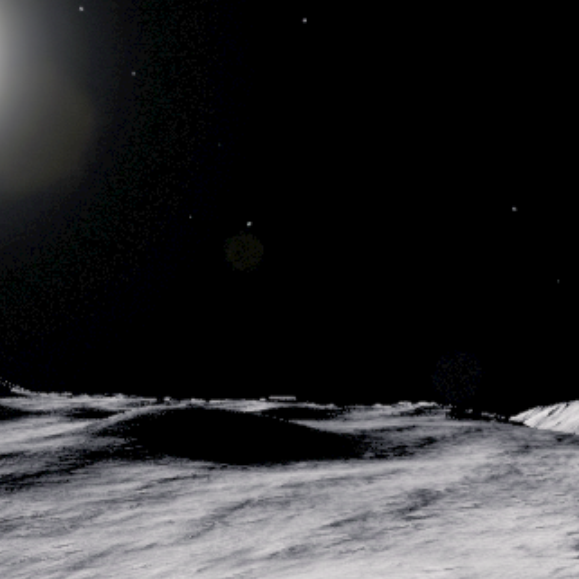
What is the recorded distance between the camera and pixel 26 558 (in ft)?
155

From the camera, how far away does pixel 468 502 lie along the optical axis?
52547mm

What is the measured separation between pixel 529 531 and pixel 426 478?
95.0 ft

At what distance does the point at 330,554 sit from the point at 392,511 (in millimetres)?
15098

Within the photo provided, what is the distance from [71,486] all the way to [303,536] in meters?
44.2

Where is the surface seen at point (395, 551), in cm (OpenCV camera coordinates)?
(710, 1728, 3645)

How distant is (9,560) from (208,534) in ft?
51.3

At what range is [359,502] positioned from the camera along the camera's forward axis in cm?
5569

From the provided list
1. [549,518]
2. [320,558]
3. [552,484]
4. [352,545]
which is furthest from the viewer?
[552,484]

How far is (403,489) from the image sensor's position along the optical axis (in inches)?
2409

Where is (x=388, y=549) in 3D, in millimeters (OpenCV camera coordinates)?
(6749, 17466, 37131)

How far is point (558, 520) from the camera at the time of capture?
43.3m

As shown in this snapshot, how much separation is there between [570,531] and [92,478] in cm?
6219

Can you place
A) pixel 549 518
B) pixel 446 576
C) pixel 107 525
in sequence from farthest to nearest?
pixel 107 525, pixel 549 518, pixel 446 576

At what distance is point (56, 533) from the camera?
54302 millimetres

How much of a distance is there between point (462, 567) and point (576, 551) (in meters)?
8.24

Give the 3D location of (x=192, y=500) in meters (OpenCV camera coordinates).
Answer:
(-10.15, 23.38, 62.86)

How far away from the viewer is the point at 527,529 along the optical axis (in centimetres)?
4065

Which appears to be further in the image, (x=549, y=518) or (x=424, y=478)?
(x=424, y=478)

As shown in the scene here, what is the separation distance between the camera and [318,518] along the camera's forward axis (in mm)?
49702

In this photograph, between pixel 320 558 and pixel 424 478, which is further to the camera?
pixel 424 478

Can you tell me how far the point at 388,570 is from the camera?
1240 inches

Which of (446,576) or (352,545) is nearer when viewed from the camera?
(446,576)
